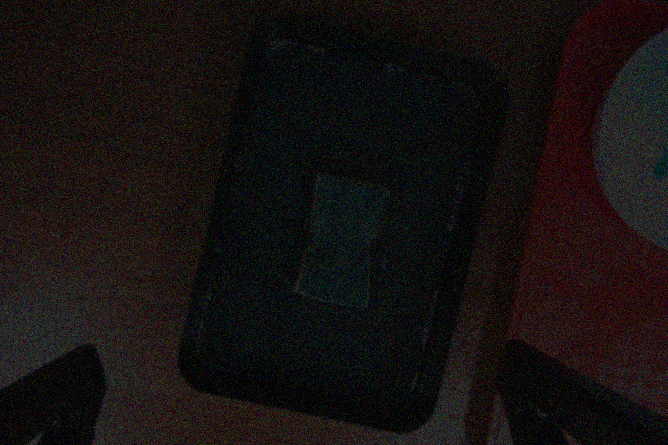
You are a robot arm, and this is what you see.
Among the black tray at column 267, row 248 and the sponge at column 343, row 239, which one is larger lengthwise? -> black tray
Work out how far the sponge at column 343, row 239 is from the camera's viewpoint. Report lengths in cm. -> 30.2
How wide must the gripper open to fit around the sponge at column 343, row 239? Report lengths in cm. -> 4.7
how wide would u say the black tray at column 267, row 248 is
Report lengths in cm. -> 20.1
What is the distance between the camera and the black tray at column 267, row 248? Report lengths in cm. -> 31.6
